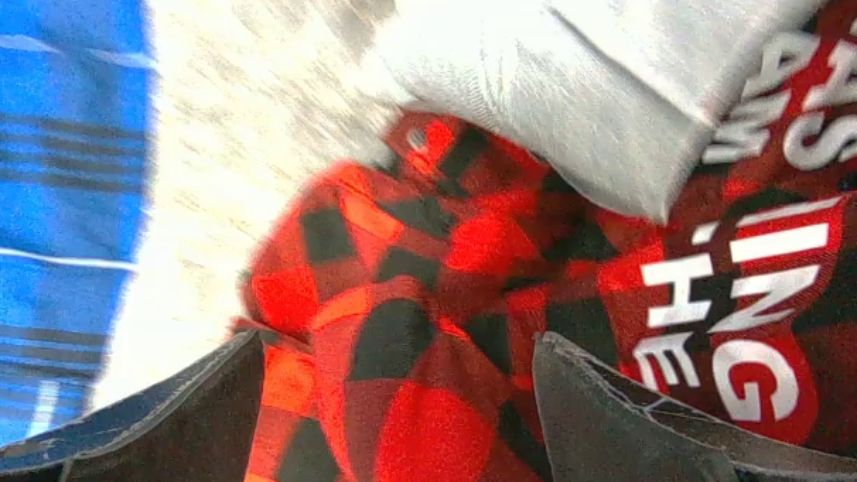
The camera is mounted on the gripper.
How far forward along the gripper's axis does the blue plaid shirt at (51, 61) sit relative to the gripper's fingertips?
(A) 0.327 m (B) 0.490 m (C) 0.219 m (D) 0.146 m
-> (C)
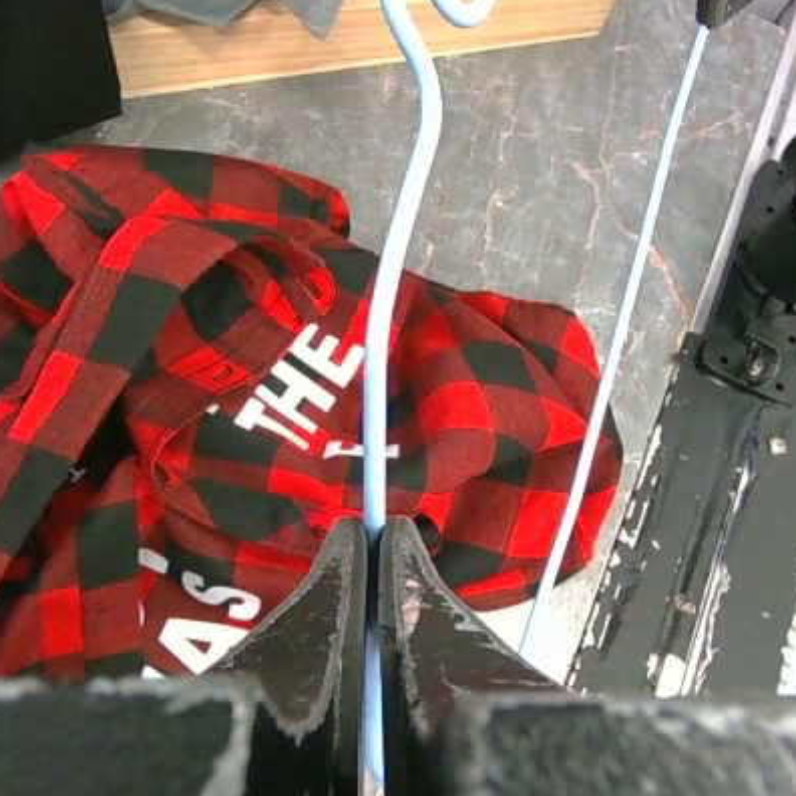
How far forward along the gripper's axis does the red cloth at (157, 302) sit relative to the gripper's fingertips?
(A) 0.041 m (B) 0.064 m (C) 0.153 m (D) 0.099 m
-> (C)
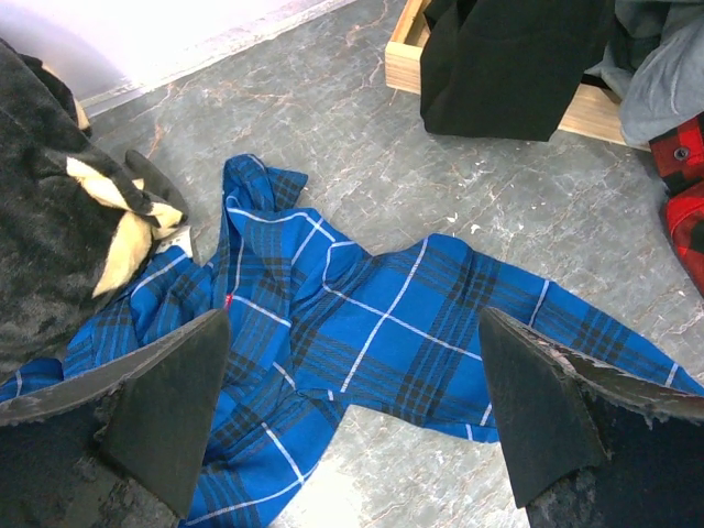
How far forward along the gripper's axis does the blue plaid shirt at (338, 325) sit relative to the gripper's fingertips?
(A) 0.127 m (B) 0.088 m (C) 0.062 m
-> (A)
